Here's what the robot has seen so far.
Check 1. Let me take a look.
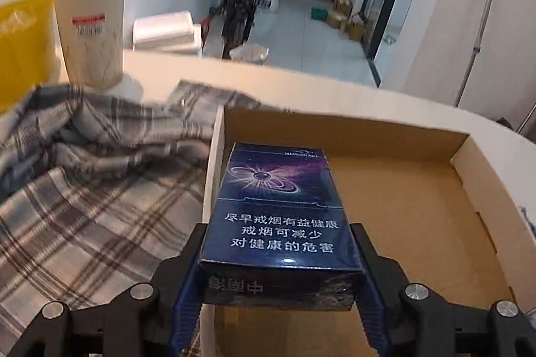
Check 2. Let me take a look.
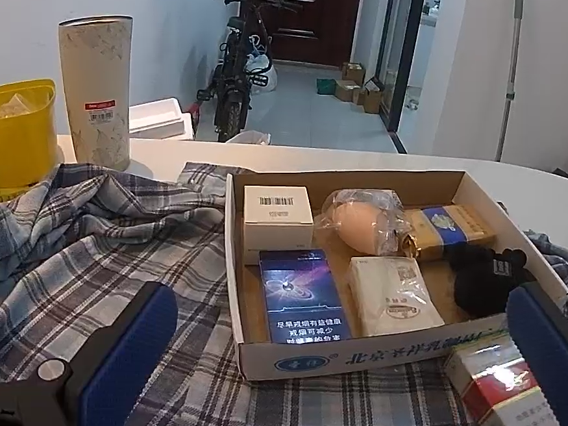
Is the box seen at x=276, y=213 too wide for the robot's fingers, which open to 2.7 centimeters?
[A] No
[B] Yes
B
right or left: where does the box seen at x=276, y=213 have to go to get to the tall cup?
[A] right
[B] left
B
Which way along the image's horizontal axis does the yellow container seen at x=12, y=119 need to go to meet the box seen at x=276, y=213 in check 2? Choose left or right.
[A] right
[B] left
A
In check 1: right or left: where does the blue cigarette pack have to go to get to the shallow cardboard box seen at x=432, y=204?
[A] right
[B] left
A
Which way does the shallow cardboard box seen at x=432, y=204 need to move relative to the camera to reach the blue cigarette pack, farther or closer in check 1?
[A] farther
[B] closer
B
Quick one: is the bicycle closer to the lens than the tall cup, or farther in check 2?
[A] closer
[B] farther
B
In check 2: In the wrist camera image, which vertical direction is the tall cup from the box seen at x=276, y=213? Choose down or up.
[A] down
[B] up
B
